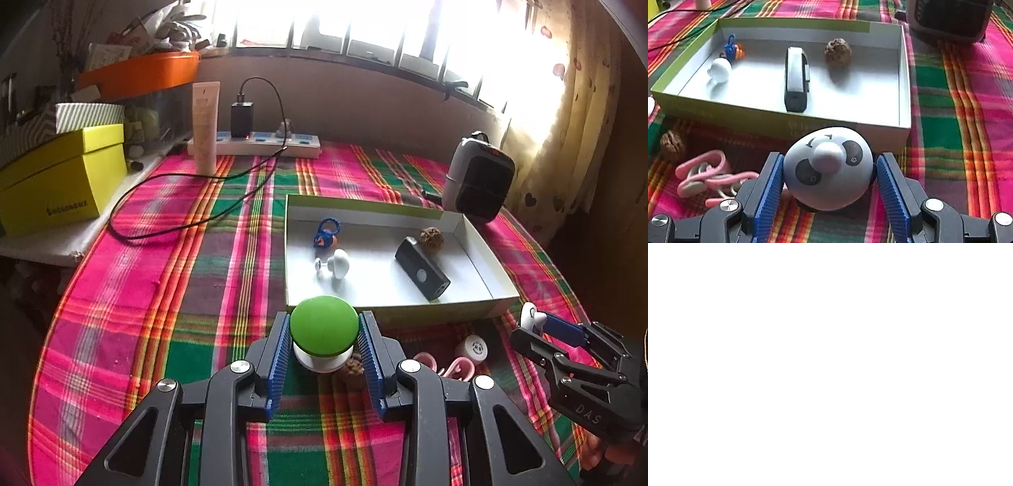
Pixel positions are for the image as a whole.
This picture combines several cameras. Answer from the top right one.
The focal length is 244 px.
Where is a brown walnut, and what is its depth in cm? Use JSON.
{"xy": [838, 51], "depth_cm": 24.2}
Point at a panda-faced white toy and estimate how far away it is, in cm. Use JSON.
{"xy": [827, 168], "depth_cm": 10.6}
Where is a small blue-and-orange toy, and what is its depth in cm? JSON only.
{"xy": [732, 48], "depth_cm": 26.8}
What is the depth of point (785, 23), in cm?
28.2
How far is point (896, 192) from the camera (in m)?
0.086
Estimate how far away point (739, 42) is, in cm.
30.5
